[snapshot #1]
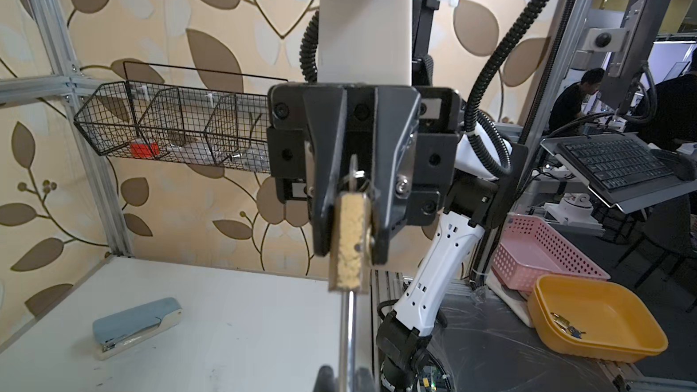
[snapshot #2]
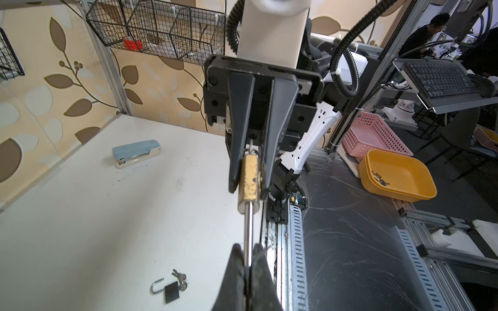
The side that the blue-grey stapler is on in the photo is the left.
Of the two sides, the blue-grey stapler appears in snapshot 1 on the left.
